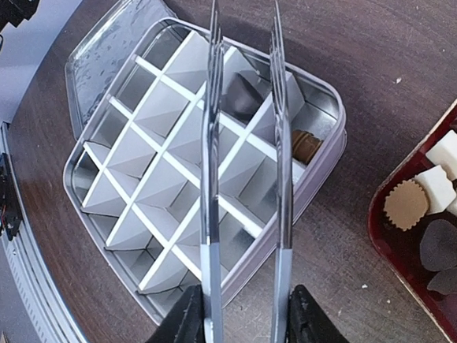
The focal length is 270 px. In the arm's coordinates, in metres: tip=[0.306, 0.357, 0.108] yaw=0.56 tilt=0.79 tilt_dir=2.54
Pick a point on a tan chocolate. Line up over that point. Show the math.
Tan chocolate: pixel (307, 145)
Going straight down, the gripper lands at: (296, 266)
Offset right in the image ≈ 0.017 m
Offset up in the image ≈ 0.079 m
Image right, in the arm's axes = (cos(yaw), sin(yaw)) = (cos(0.56), sin(0.56)) = (0.847, 0.531)
Image up, in the arm's axes = (-sin(yaw), cos(yaw)) = (-0.531, 0.847)
Move = offset right * image right + offset up * image up = 0.017 * (0.847, 0.531) + 0.079 * (-0.531, 0.847) = (-0.028, 0.076) m
Goal = tip + move = (0.306, 0.357) + (-0.028, 0.076) = (0.278, 0.433) m
Distance to move = sqrt((-0.028)^2 + 0.076^2) = 0.081 m
Lined up to begin with (within 0.02 m)? 0.081 >= 0.02, so no
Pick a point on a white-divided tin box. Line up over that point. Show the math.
White-divided tin box: pixel (128, 203)
Going straight down, the gripper lands at: (296, 266)
Offset right in the image ≈ -0.106 m
Offset up in the image ≈ 0.044 m
Image right, in the arm's axes = (cos(yaw), sin(yaw)) = (cos(0.56), sin(0.56)) = (0.847, 0.531)
Image up, in the arm's axes = (-sin(yaw), cos(yaw)) = (-0.531, 0.847)
Move = offset right * image right + offset up * image up = -0.106 * (0.847, 0.531) + 0.044 * (-0.531, 0.847) = (-0.113, -0.019) m
Goal = tip + move = (0.306, 0.357) + (-0.113, -0.019) = (0.193, 0.338) m
Distance to move = sqrt((-0.113)^2 + (-0.019)^2) = 0.115 m
Lined up to begin with (within 0.02 m)? 0.115 >= 0.02, so no
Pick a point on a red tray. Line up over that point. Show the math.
Red tray: pixel (380, 227)
Going straight down, the gripper lands at: (296, 266)
Offset right in the image ≈ 0.059 m
Offset up in the image ≈ 0.023 m
Image right, in the arm's axes = (cos(yaw), sin(yaw)) = (cos(0.56), sin(0.56)) = (0.847, 0.531)
Image up, in the arm's axes = (-sin(yaw), cos(yaw)) = (-0.531, 0.847)
Move = offset right * image right + offset up * image up = 0.059 * (0.847, 0.531) + 0.023 * (-0.531, 0.847) = (0.038, 0.051) m
Goal = tip + move = (0.306, 0.357) + (0.038, 0.051) = (0.344, 0.408) m
Distance to move = sqrt(0.038^2 + 0.051^2) = 0.064 m
Lined up to begin with (within 0.02 m)? 0.064 >= 0.02, so no
